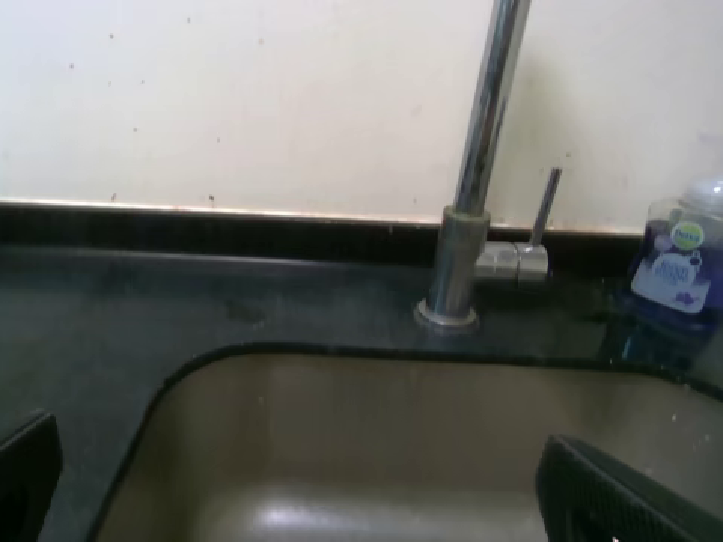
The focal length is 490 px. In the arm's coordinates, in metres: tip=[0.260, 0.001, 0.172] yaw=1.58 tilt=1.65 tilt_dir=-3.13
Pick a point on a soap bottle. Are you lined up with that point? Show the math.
Soap bottle: at (693, 249)
Going straight down, the gripper lands: below the image
Offset right in the image ≈ 0.294 m
Offset up in the image ≈ 0.297 m
Image right, in the arm's axes = (cos(yaw), sin(yaw)) = (cos(1.58), sin(1.58)) = (-0.009, 1.000)
Image up, in the arm's axes = (-sin(yaw), cos(yaw)) = (-1.000, -0.009)
Move = offset right * image right + offset up * image up = 0.294 * (-0.009, 1.000) + 0.297 * (-1.000, -0.009) = (-0.300, 0.291) m
Target = tip + move = (0.260, 0.001) + (-0.300, 0.291) = (-0.040, 0.292) m
Length of the move = sqrt((-0.300)^2 + 0.291^2) = 0.418 m
Lined up (within 0.02 m)? 0.418 >= 0.02, so no
